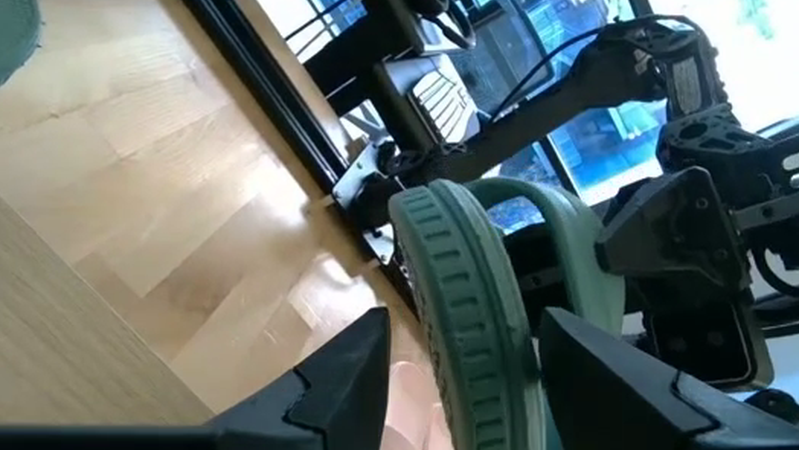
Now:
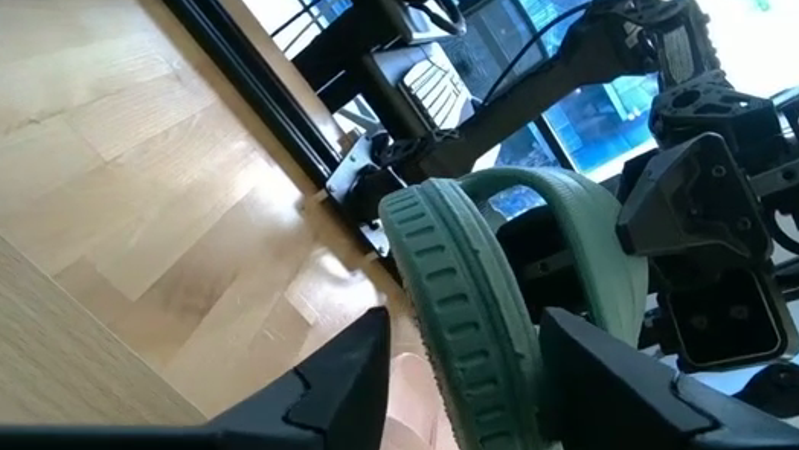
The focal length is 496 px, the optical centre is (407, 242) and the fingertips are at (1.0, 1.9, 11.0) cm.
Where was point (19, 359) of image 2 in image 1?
[48, 353]
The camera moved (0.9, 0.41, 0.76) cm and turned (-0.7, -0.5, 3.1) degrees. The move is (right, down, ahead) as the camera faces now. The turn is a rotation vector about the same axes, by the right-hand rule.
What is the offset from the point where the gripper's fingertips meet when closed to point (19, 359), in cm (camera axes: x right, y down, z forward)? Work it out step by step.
Match in image 1: (48, 353)
Lens distortion: small
Corrected for the turn = (48, 353) rotated by (0.7, 0.5, -3.1) degrees = (62, 365)
Disparity in x = 62 - 19 = 43 px
Pixels from centre = 62 - 407 = -345 px
Depth = (focal length * move right - pixels from centre * move ahead) / disparity = (496 * 0.9 - (-345) * 0.76) / 43 = (446.4 - (-262.2)) / 43 = 708.6 / 43 = 16.5 cm
Right of the camera: about -13.1 cm
Down from the camera: about 3.9 cm
Offset = (right, down, depth) - fingertips = (-13.1, 3.9, 16.5) - (1.0, 1.9, 11.0) = (-14.1, 2.0, 5.5) cm
Between the fingers? no
